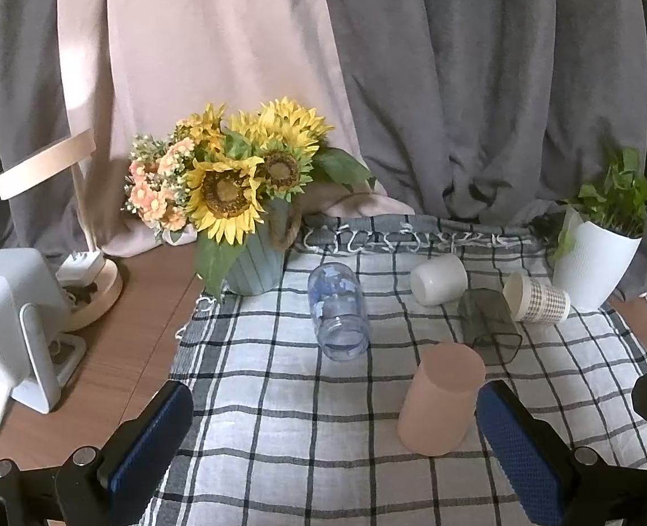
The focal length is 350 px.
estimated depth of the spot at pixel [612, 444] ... 258 millimetres
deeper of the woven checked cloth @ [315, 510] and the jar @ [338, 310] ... the jar
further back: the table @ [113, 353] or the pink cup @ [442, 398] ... the table
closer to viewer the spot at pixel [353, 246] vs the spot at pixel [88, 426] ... the spot at pixel [88, 426]
